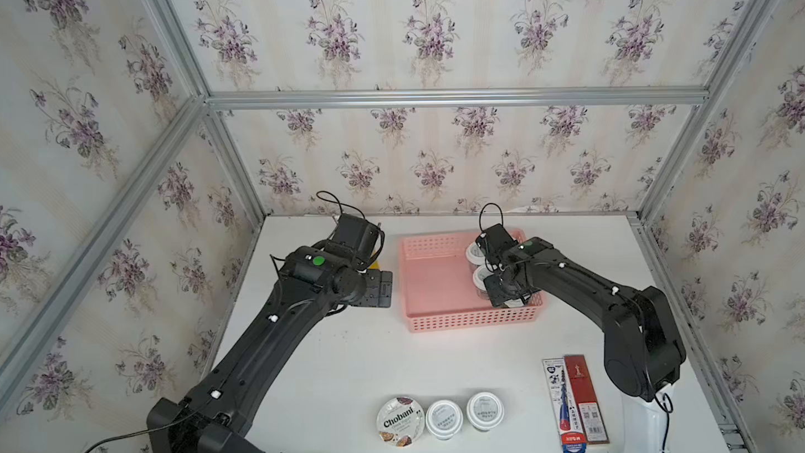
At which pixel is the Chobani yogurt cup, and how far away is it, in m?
(400, 421), 0.797 m
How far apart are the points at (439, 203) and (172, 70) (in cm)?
72.3
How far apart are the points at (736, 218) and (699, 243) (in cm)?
13.3
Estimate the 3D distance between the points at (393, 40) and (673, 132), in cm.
74.6
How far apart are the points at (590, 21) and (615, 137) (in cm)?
32.1
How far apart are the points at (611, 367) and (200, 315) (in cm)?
90.5
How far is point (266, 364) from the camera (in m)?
0.45
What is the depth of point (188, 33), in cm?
85.5
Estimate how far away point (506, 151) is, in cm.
111.5
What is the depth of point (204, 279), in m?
0.99
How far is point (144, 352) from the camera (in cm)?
79.1
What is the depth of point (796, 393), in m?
0.77
